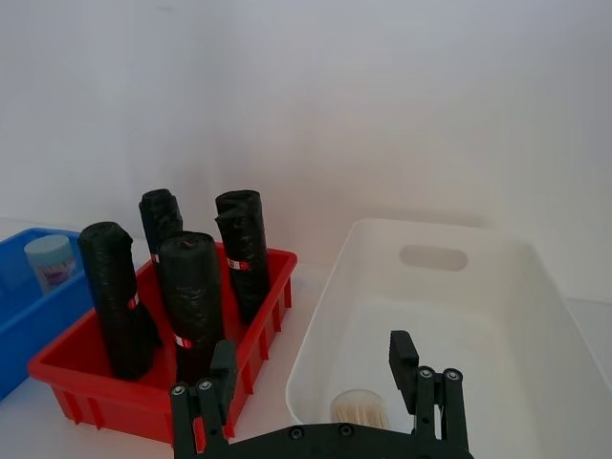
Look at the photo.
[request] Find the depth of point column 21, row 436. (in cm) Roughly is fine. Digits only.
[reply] 33
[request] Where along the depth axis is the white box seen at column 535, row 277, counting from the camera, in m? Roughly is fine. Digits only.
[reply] 0.36
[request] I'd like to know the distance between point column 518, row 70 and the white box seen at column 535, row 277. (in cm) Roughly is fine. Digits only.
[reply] 22
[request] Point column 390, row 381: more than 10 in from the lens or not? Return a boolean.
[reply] True
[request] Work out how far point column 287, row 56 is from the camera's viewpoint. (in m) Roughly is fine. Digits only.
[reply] 0.46
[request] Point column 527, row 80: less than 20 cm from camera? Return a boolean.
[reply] False
